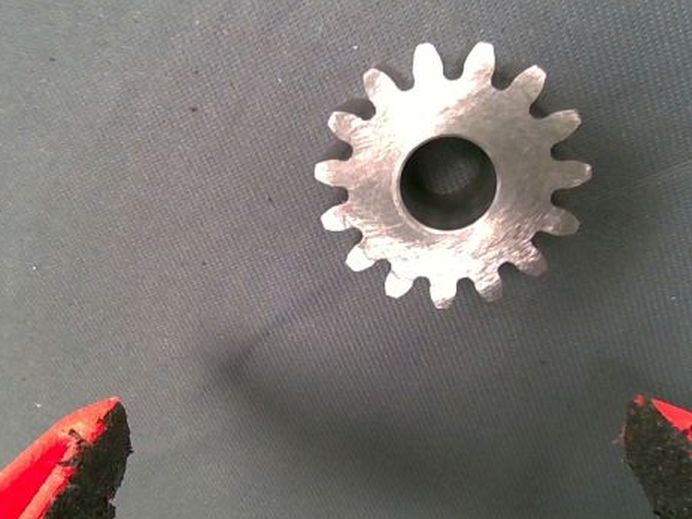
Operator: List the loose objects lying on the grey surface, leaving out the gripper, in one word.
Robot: Gear
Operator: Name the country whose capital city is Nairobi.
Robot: Nairobi is the capital of Kenya.
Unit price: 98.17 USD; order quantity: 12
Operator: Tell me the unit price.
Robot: 98.17 USD
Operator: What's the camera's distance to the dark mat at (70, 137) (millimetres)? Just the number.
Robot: 117
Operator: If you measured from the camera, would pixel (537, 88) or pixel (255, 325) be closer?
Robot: pixel (537, 88)
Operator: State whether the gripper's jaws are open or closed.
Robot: The gripper's jaws are open.
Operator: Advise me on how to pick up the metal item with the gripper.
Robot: Centre the jaws over it and close them gently on opposite sides of its toothed rim.
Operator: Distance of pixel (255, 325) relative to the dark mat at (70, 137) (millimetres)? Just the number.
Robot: 55
